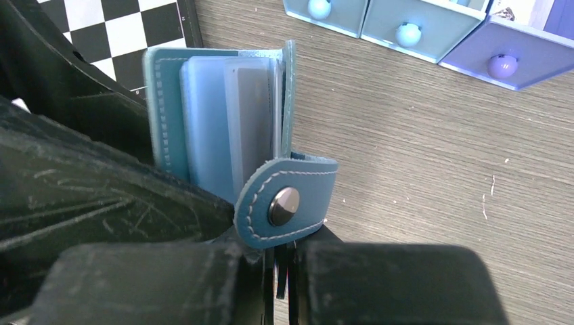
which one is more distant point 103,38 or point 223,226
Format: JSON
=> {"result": "point 103,38"}
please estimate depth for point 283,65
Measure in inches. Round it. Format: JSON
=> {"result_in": 4}
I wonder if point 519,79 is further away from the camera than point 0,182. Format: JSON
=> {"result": true}
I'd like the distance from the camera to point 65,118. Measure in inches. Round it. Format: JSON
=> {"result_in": 5}
